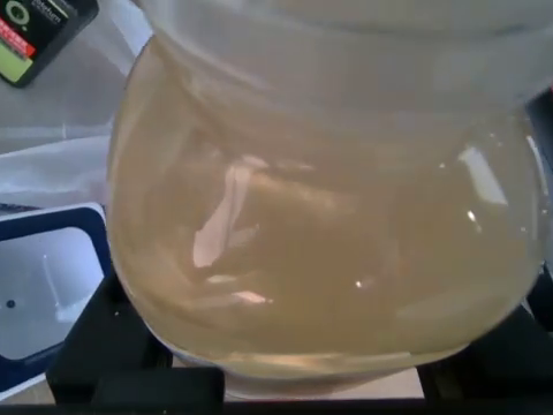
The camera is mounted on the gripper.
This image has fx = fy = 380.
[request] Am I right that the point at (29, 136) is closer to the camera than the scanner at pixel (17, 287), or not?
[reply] nope
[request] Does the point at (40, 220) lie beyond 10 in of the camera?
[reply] nope
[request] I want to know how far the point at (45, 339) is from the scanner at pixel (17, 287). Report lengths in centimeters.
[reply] 3 cm
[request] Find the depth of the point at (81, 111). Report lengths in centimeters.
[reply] 32 cm
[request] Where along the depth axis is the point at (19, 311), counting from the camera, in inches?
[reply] 7 in
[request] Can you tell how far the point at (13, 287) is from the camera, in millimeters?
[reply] 184 mm
